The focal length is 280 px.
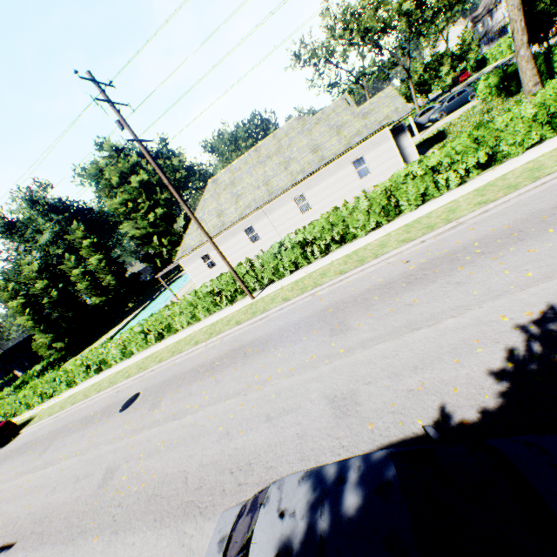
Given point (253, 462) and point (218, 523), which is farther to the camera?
point (253, 462)

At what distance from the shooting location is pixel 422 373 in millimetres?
5426

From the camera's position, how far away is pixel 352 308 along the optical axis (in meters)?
8.80

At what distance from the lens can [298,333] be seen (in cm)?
935

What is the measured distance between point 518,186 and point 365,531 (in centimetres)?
1097

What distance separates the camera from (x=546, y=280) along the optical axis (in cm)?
559

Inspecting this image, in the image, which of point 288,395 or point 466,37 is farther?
point 466,37

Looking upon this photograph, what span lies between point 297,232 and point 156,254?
148 ft

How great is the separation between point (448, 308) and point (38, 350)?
46053mm

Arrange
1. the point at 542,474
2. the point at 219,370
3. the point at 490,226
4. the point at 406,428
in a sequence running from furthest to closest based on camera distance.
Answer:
the point at 219,370, the point at 490,226, the point at 406,428, the point at 542,474

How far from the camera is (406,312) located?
23.5ft

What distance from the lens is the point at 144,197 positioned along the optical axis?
1895 inches

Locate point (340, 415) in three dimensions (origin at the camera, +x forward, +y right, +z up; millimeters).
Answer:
(5695, 1273, -2803)

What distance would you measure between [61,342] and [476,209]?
44873mm

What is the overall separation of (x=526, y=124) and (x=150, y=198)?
5061 cm

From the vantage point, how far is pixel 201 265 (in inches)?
1022

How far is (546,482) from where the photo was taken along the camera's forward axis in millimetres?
2508

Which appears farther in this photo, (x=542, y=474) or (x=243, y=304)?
(x=243, y=304)

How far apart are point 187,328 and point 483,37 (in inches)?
3786

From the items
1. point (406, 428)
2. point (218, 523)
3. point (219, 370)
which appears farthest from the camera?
point (219, 370)

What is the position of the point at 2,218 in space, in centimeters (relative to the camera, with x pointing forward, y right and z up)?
(5103, -5063, 1108)

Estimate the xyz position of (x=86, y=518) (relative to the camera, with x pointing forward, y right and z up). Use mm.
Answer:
(7562, -5211, -6511)

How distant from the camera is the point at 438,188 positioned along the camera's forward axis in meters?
12.8
